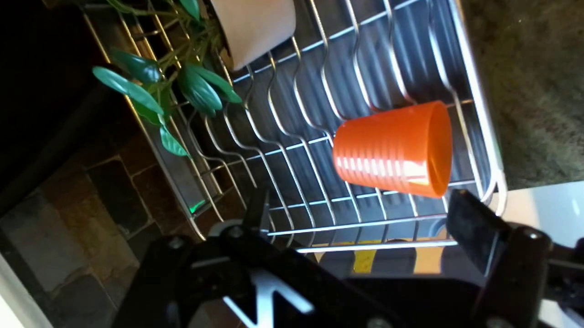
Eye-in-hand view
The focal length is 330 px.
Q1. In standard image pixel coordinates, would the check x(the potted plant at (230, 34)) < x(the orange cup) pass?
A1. yes

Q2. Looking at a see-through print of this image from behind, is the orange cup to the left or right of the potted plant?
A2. left

